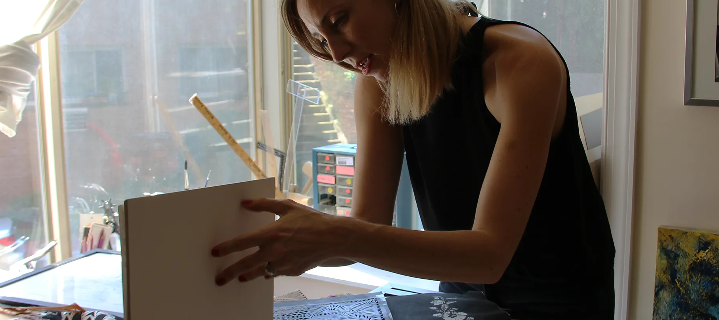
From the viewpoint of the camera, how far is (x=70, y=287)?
140 centimetres

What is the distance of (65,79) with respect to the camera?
2.33 m

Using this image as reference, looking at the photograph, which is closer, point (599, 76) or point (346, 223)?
point (346, 223)

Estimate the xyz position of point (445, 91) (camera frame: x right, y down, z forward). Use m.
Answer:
(0.16, -0.13, 1.24)

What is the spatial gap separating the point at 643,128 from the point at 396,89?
1.32m

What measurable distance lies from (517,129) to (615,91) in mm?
1378

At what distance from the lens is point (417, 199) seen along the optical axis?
1410 mm

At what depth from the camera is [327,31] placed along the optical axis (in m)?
1.16

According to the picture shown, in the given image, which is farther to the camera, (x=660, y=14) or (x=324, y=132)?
(x=324, y=132)

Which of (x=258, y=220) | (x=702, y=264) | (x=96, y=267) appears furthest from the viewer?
(x=702, y=264)

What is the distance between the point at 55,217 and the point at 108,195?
23 centimetres

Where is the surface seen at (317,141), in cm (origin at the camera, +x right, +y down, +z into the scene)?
(-21, -9, 319)

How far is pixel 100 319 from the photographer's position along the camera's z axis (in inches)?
44.8

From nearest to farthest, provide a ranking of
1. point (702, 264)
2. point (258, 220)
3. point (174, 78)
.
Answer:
point (258, 220) → point (702, 264) → point (174, 78)

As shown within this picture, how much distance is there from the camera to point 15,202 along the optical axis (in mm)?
2193

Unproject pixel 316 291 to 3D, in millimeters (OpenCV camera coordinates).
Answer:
(-150, 454, 2255)

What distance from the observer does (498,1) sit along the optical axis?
8.54 ft

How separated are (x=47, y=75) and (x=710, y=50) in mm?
2211

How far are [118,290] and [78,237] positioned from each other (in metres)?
1.14

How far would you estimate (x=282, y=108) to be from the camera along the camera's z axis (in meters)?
3.25

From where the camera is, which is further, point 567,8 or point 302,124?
point 302,124

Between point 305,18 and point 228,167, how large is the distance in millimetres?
2020

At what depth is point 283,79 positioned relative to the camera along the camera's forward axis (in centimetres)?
323
